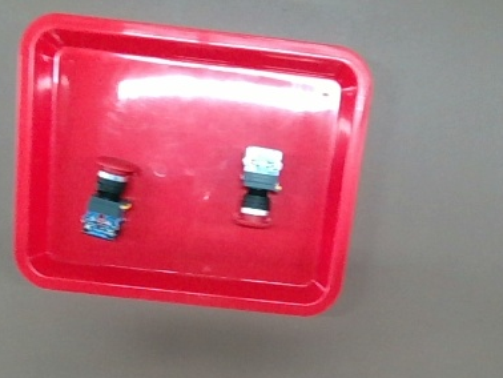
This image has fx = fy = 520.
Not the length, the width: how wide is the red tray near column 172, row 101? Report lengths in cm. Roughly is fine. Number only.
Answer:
33
